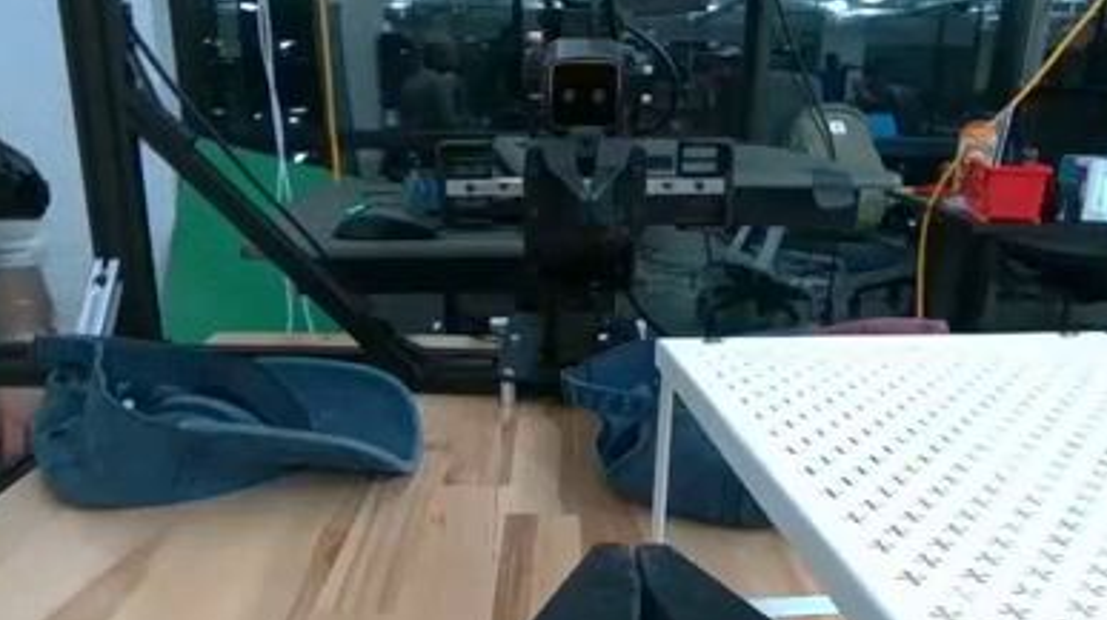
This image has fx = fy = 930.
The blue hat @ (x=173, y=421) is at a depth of 0.545 meters.
